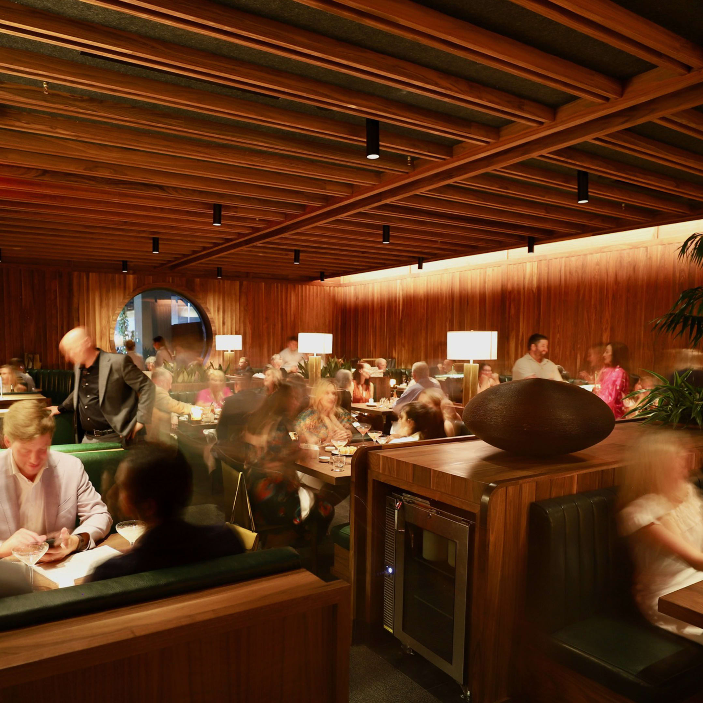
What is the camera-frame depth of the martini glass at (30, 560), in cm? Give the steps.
Edges: (32, 541), (32, 586)
Real span parallel to the image plane: about 15.7 cm
Span in the image = 586 - 541 = 45 px
Focal length: about 540 px
Distance from the camera = focal length * real span / span in the image = 540 * 15.7 / 45 = 188.4 cm
